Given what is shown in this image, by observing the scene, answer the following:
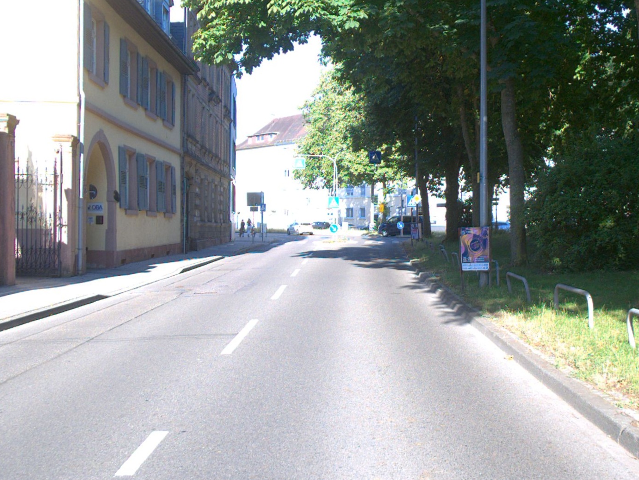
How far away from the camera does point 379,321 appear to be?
1118cm

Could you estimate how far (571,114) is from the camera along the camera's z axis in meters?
28.0

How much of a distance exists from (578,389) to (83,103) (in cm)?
1715

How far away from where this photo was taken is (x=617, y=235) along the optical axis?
52.1ft

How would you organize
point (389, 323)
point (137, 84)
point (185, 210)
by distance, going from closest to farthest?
point (389, 323) < point (137, 84) < point (185, 210)

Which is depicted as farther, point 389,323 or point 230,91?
point 230,91

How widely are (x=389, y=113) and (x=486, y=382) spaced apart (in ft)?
114

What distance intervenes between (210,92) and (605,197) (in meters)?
29.5

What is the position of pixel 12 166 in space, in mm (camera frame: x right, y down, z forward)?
(-6541, -1507, 16367)

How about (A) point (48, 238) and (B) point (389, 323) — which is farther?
(A) point (48, 238)

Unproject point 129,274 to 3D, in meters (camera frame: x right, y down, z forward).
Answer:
(-5.23, 0.92, 21.05)

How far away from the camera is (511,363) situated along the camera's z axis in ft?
26.4

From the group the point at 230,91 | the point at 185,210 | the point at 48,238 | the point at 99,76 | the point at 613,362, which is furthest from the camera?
the point at 230,91

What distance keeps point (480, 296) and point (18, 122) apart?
10.5 metres

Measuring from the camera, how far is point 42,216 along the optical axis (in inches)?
798

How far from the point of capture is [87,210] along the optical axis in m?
23.8

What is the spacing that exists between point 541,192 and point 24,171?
13.3 m

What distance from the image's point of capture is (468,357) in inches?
327

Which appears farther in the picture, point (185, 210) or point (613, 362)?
point (185, 210)

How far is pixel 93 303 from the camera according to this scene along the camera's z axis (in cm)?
1462

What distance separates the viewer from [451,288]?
51.0 ft

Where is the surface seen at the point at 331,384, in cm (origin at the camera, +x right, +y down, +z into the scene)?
(12, 128, 696)

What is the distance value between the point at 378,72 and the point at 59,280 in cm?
1692
